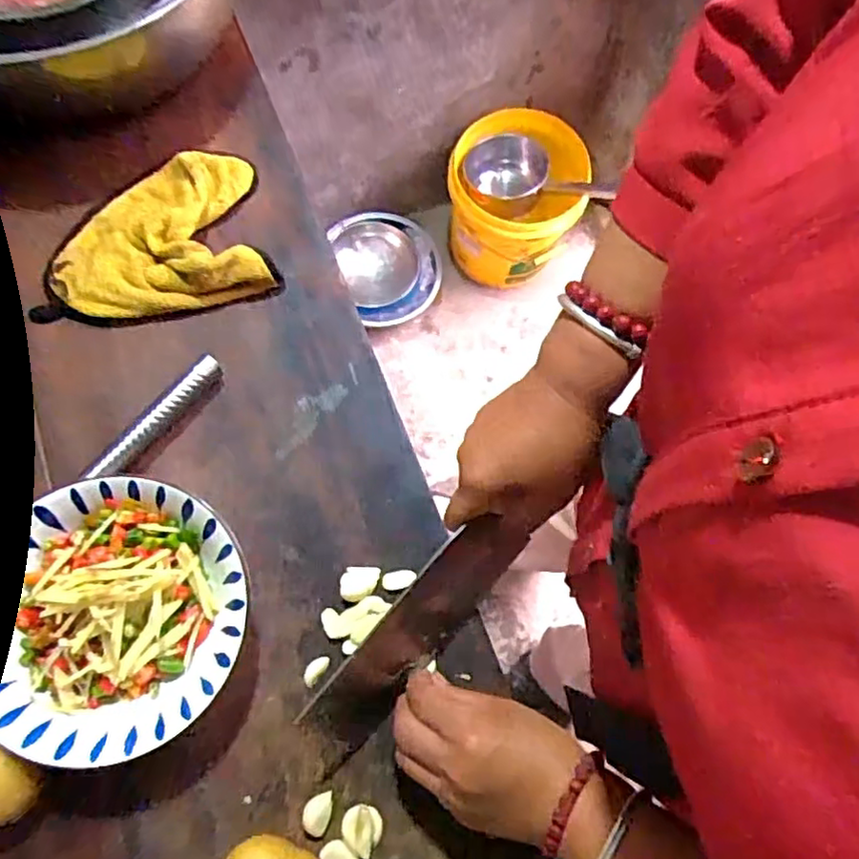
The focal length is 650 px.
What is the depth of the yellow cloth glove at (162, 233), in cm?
54.0
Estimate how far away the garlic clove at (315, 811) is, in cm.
44.0
